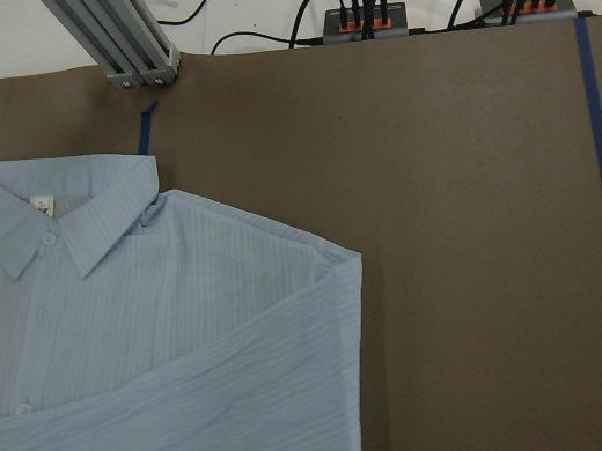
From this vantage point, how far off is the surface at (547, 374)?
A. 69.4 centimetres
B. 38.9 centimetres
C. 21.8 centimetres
B
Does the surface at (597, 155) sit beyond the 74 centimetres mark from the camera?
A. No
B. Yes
A
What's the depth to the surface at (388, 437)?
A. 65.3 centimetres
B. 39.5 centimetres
B
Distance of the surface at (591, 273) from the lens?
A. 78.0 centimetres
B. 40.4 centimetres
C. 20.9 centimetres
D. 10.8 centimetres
B
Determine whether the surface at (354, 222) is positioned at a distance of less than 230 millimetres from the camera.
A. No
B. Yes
A
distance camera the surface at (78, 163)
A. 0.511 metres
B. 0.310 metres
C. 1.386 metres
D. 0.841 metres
A
